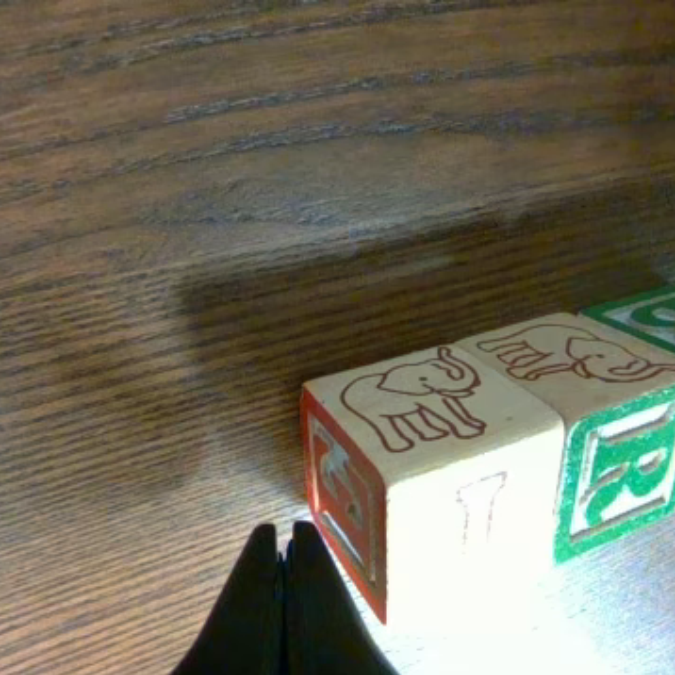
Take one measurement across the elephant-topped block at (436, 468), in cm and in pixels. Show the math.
Real size: about 3.9 cm
Opposite edges: (407, 356), (469, 594)
Size in pixels = sqrt((469 - 407)^2 + (594 - 356)^2) = 246 px
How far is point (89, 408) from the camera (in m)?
0.094
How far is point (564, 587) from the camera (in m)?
0.163
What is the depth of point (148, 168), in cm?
8.4
